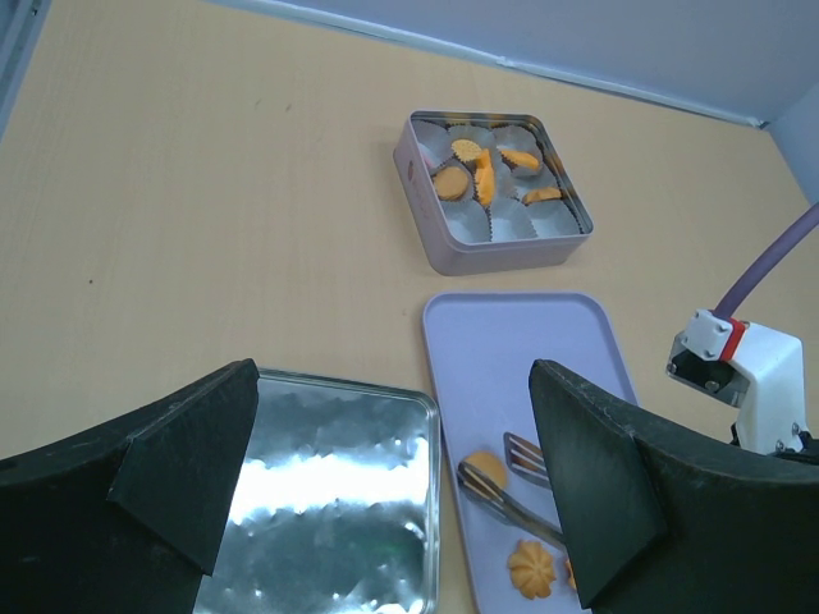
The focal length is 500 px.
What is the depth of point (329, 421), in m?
0.42
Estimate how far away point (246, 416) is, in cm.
14.0
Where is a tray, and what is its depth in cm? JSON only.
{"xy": [330, 531], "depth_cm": 38.2}
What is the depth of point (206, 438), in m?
0.11
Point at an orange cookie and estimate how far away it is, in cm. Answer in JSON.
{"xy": [530, 563], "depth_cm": 40.4}
